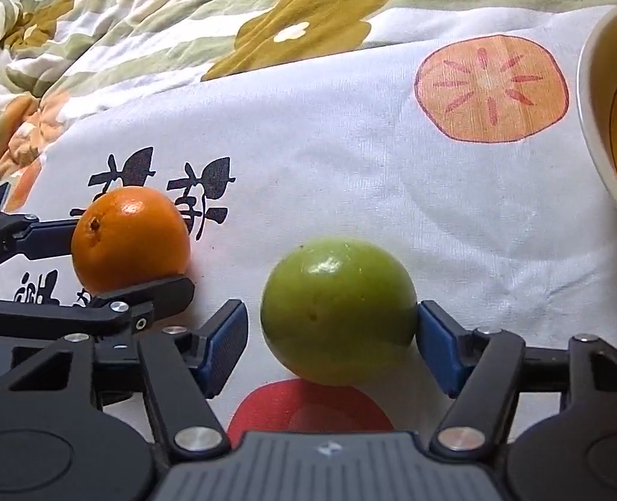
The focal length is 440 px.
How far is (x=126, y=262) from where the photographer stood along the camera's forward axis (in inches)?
7.24

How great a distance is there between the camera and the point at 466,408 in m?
0.07

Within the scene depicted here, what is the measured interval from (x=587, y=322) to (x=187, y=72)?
0.66 meters

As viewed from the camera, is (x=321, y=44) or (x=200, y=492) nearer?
(x=200, y=492)

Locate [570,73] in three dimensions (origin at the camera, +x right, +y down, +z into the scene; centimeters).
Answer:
(13.8, -9.1, 19.3)

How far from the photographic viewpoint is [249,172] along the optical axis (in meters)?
0.24

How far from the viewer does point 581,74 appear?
0.15 meters

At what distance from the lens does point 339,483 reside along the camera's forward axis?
52mm

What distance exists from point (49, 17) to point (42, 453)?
127.0 cm

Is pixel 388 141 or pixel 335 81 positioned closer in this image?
pixel 388 141

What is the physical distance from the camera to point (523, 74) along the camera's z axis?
20.3 centimetres

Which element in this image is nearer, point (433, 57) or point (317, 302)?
point (317, 302)

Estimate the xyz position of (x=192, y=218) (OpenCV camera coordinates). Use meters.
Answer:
(-0.063, -0.017, 0.236)

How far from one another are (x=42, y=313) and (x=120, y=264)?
0.05 meters

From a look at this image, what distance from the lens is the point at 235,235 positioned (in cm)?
22.1

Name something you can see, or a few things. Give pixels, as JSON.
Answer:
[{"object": "cream oval bowl", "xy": [615, 171]}]

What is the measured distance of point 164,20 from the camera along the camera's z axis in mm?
762

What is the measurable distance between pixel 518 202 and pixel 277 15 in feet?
1.90
